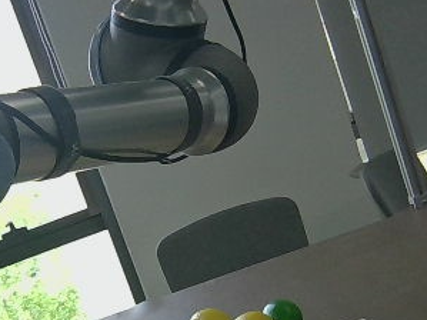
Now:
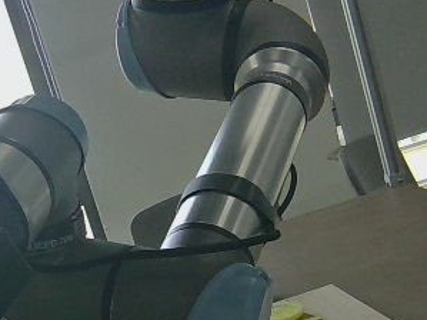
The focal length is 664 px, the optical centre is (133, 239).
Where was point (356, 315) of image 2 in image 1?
out of view
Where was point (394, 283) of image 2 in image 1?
[425, 316]
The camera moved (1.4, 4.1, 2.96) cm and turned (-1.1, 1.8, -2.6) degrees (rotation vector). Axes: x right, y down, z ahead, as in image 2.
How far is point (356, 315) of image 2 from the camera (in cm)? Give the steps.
Same point in image 1: out of view, so can't triangulate
Depth ≈ 71.4 cm
